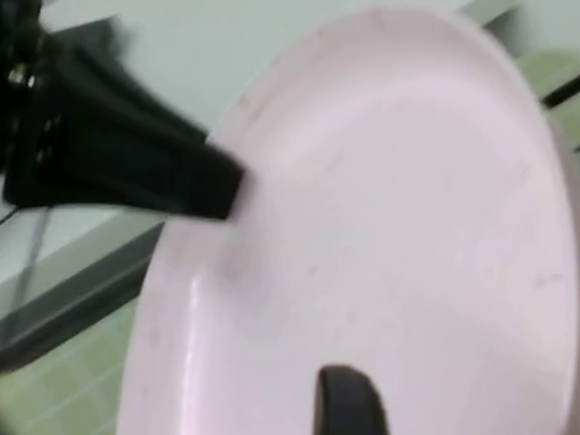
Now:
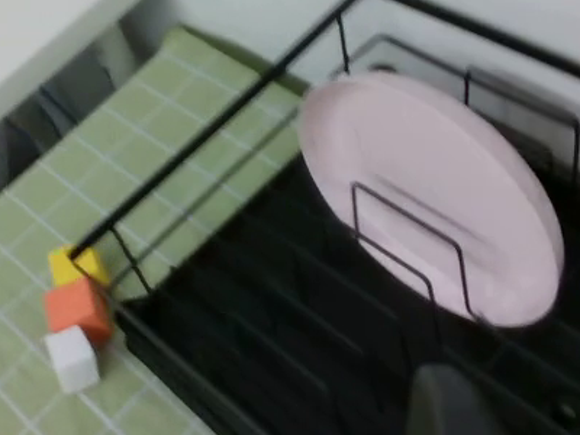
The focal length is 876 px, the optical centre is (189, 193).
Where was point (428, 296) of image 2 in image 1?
out of view
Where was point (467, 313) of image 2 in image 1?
out of view
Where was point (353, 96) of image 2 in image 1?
out of view
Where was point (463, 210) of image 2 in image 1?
out of view
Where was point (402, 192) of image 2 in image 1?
out of view
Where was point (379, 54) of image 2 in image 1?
out of view
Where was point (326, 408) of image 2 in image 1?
out of view
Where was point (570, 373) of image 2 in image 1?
out of view
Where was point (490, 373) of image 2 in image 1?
out of view
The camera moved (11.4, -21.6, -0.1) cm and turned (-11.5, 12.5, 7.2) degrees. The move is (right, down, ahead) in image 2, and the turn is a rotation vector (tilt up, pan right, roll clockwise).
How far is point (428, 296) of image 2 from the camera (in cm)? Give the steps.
In image 1: out of view, so can't triangulate
Depth ≈ 57.3 cm
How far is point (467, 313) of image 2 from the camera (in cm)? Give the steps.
In image 1: out of view, so can't triangulate
Depth ≈ 55.1 cm
